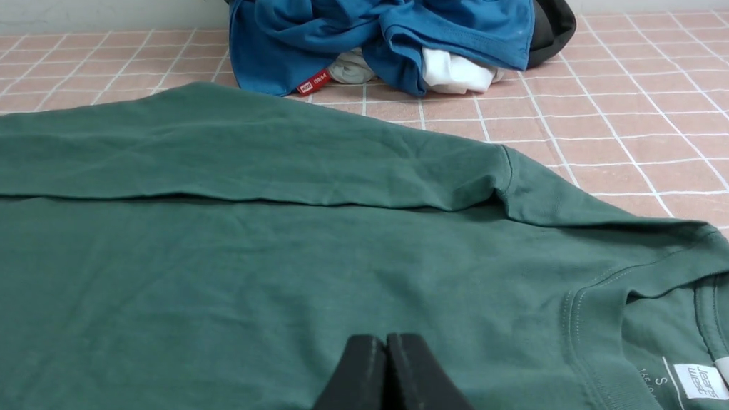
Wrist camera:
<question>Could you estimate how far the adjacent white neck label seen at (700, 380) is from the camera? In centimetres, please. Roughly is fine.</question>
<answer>Approx. 29cm</answer>
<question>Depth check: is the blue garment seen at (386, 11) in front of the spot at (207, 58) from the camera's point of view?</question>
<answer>Yes</answer>
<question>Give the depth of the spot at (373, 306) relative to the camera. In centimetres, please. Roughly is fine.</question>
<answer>Approx. 35cm</answer>
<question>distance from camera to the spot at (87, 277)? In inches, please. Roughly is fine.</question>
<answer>Approx. 15in</answer>
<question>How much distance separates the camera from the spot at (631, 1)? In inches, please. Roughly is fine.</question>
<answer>Approx. 30in</answer>
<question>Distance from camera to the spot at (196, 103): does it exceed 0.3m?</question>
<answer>Yes</answer>
